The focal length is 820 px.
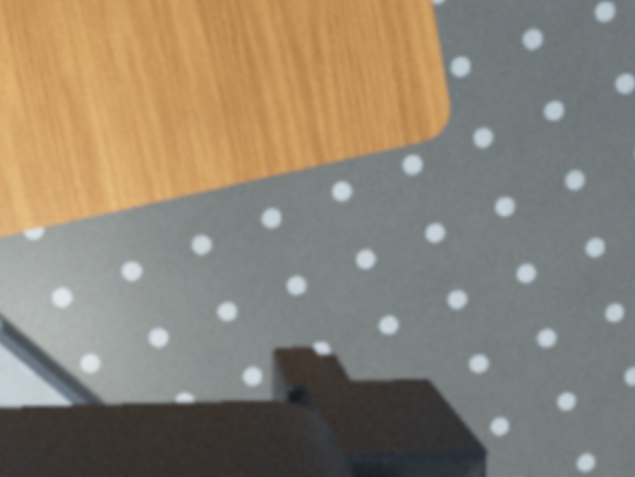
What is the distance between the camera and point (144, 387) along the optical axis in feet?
1.074

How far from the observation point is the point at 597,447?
37.2 centimetres

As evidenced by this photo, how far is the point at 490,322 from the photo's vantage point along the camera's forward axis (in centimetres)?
34.9

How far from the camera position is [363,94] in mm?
317

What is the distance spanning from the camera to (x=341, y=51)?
311 mm

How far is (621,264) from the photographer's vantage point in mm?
354

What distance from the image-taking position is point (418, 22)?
1.031ft
